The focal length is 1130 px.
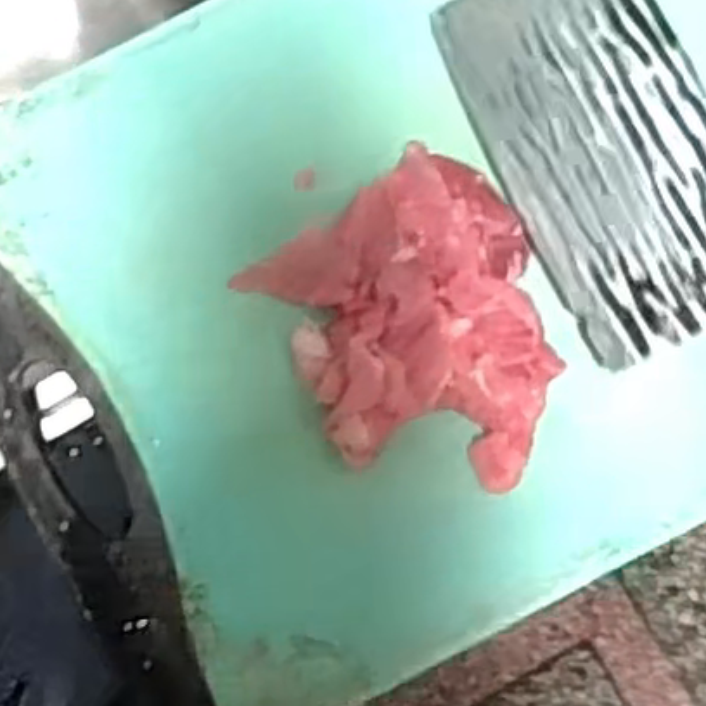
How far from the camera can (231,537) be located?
1.535 feet

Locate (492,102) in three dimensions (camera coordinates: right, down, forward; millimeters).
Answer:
(58, -105, 498)

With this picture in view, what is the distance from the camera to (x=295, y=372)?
1.580 ft

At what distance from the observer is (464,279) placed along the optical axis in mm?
479

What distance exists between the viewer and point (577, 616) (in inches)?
49.59

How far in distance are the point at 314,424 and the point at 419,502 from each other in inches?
2.16

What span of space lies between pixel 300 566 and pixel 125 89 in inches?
8.64

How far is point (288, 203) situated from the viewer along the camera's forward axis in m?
0.497

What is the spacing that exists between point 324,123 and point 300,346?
0.327 feet

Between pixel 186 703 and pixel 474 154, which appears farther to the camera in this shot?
pixel 474 154

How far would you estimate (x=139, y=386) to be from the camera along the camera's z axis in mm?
477

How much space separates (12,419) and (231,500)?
98mm

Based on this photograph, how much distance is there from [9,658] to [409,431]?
0.196 m

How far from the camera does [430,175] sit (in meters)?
0.488

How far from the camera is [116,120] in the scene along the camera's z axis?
493 millimetres

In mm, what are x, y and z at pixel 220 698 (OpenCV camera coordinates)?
(-54, 142, 453)

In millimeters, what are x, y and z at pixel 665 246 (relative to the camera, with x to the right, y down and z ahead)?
(123, -42, 473)

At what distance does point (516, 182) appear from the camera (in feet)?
1.618

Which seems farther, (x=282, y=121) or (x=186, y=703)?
(x=282, y=121)

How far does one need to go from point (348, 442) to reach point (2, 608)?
0.164 m
